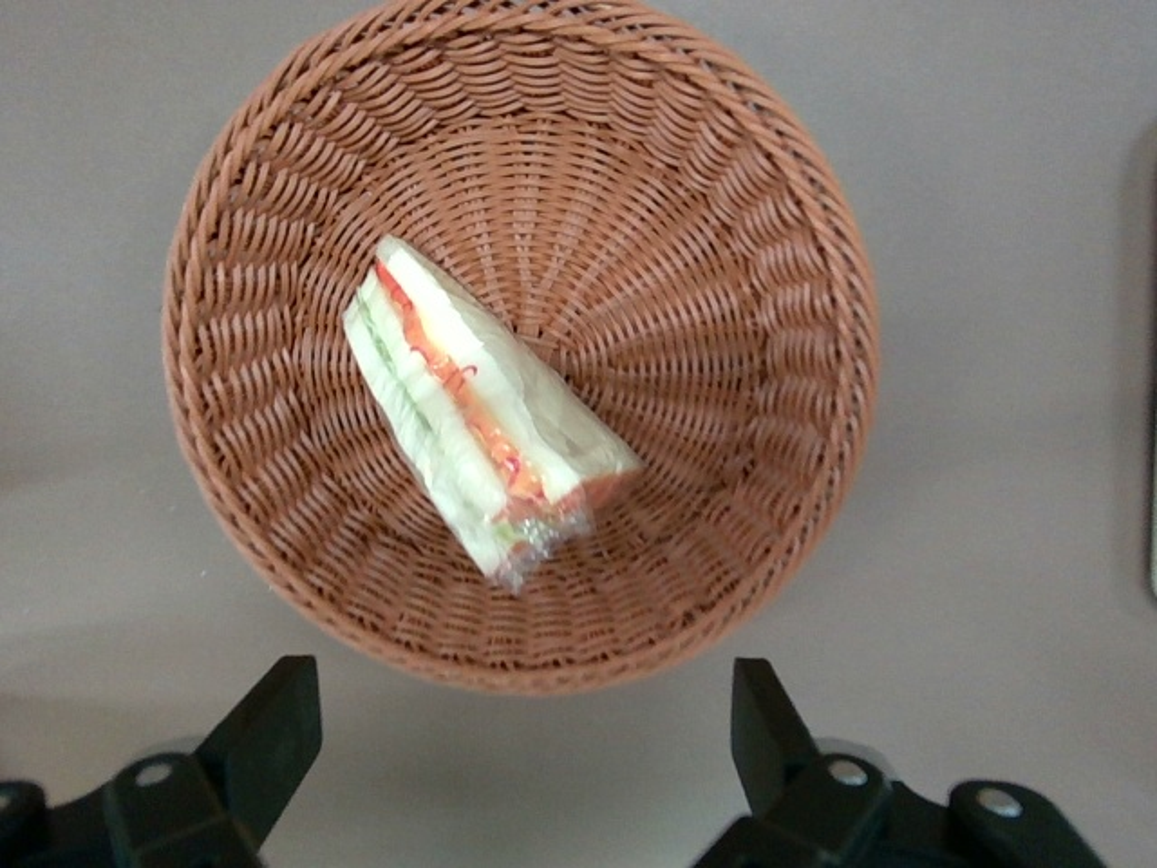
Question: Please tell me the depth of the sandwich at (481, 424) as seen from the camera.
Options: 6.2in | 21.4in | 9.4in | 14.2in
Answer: 9.4in

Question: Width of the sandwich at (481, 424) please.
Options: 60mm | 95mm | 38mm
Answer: 60mm

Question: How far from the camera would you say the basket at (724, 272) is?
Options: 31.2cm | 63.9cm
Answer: 31.2cm

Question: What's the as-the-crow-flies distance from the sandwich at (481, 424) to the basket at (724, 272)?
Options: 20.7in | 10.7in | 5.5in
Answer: 5.5in

